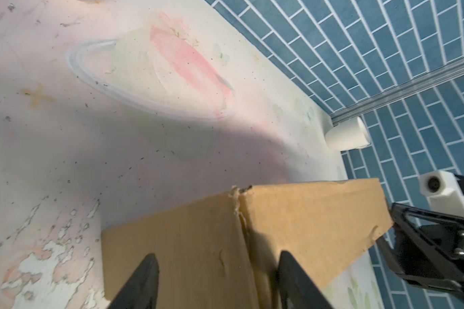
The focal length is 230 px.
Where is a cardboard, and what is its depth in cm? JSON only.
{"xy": [216, 241], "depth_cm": 9.6}
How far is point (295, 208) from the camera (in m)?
0.115
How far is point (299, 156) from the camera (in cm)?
55.3
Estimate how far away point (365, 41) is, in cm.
61.9
